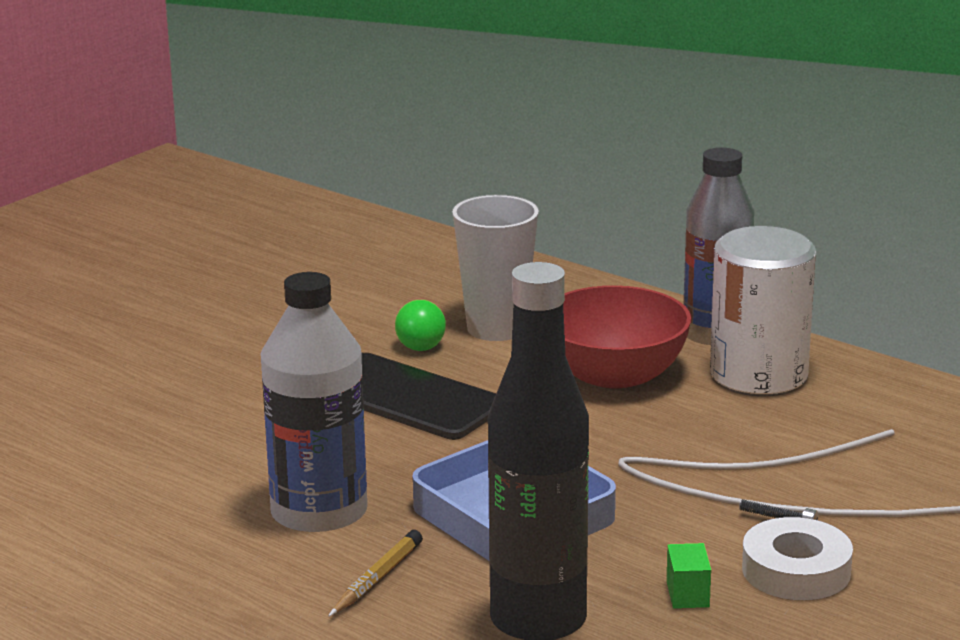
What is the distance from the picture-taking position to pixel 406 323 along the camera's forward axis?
5.227 ft

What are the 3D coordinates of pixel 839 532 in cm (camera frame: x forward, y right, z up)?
(132.4, 23.1, -13.6)

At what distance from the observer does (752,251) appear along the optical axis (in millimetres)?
1507

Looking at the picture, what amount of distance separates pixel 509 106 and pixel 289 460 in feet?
11.11

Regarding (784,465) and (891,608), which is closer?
(891,608)

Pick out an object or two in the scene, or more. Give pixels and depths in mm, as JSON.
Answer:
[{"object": "ball", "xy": [420, 325], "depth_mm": 1590}, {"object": "cup", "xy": [492, 259], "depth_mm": 1591}]

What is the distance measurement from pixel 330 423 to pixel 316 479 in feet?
0.14

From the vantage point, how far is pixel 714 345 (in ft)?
5.07

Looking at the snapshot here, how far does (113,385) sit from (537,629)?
46.8cm

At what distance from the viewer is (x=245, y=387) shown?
1561 millimetres

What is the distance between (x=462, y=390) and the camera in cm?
153.4

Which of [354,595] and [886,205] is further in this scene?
[886,205]

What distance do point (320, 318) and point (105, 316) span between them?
1.339 feet

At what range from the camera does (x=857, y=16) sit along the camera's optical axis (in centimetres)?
486.2

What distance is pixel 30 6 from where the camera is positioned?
1864 mm

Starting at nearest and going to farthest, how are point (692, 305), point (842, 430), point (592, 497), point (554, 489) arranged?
point (554, 489), point (592, 497), point (842, 430), point (692, 305)

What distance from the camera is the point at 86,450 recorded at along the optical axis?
147.5 centimetres

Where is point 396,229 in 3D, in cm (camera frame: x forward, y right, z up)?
(183.8, -7.4, 8.1)
